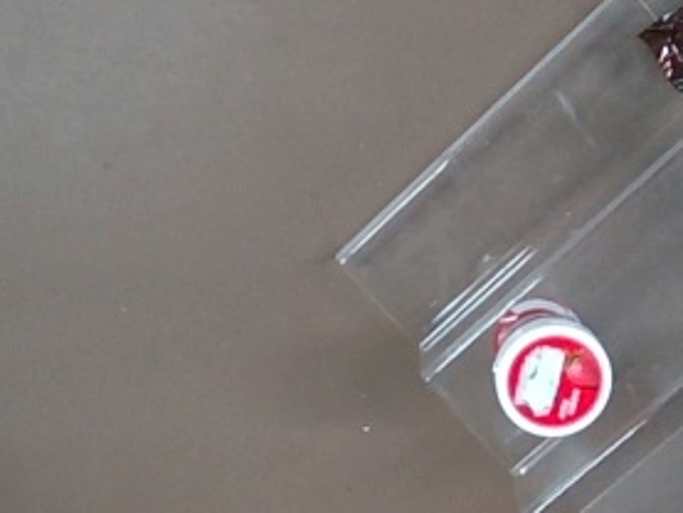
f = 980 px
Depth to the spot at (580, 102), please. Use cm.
57.9 centimetres, roughly.
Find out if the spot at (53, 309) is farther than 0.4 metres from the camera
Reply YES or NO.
YES
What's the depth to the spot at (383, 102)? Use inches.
23.4 inches.
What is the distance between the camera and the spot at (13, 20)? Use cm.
Looks like 61.5 centimetres.
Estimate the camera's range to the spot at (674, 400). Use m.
It's roughly 0.593 metres from the lens.
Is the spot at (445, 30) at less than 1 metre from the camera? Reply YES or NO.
YES
